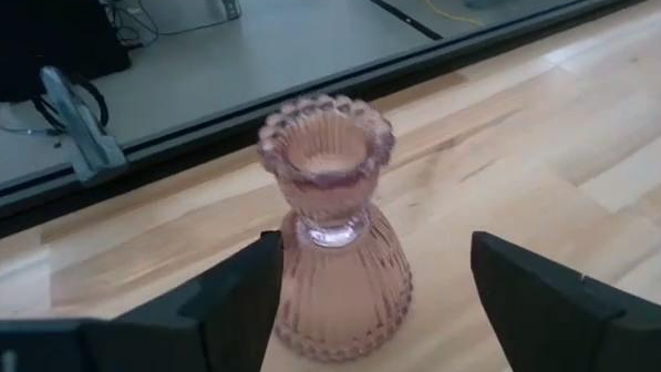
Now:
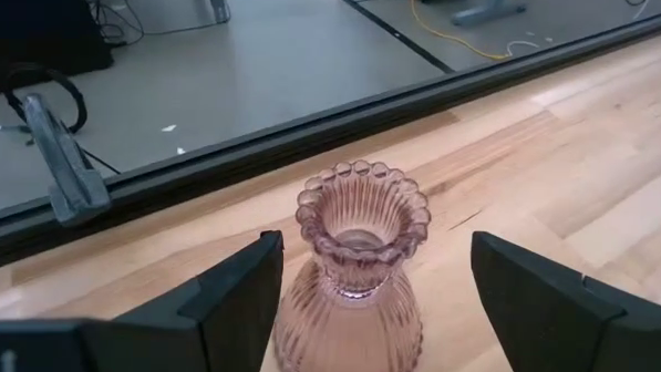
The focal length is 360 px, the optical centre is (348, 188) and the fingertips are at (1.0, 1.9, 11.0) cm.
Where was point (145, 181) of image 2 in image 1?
[160, 144]
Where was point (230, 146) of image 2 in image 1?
[240, 111]
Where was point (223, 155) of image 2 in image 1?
[232, 119]
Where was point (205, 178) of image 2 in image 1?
[216, 142]
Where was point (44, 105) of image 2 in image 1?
[62, 77]
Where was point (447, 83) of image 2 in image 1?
[454, 44]
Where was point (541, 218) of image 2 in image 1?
[554, 167]
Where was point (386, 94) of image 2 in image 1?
[392, 57]
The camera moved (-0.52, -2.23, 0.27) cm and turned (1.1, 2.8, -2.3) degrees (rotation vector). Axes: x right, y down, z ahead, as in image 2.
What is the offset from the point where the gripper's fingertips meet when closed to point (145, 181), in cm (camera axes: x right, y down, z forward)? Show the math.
Same point in image 1: (160, 144)
Lens distortion: small
With the camera's turn undone = (160, 144) rotated by (-1.1, -2.8, 2.3) degrees = (139, 142)
Disparity in y = 142 - 181 = -39 px
Pixels from centre = 142 - 188 = -46 px
Depth = (focal length · move down - pixels from centre · move ahead) / disparity = (360 · (-2.23) - (-46) · 0.27) / (-39) = (-802.8 - (-12.42)) / (-39) = -790.38 / (-39) = 20.3 cm
Right of the camera ≈ -11.6 cm
Down from the camera ≈ -0.4 cm
Offset = (right, down, depth) - fingertips = (-11.6, -0.4, 20.3) - (1.0, 1.9, 11.0) = (-12.6, -2.3, 9.3) cm
If I closed now, would that point be between the fingertips? no
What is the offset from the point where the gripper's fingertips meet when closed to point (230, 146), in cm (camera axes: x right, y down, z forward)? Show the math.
Same point in image 1: (240, 111)
Lens distortion: small
With the camera's turn undone = (240, 111) rotated by (-1.1, -2.8, 2.3) degrees = (224, 112)
Disparity in y = 112 - 146 = -34 px
Pixels from centre = 112 - 188 = -76 px
Depth = (focal length · move down - pixels from centre · move ahead) / disparity = (360 · (-2.23) - (-76) · 0.27) / (-34) = (-802.8 - (-20.52)) / (-34) = -782.28 / (-34) = 23.0 cm
Right of the camera = (x - centre x) · depth / focal length = (230 - 348) · 23.0 / 360 = -7.5 cm
Down from the camera = (y - centre y) · depth / focal length = (146 - 188) · 23.0 / 360 = -2.7 cm
Offset = (right, down, depth) - fingertips = (-7.5, -2.7, 23.0) - (1.0, 1.9, 11.0) = (-8.5, -4.6, 12.0) cm
If I closed now, would that point be between the fingertips? no
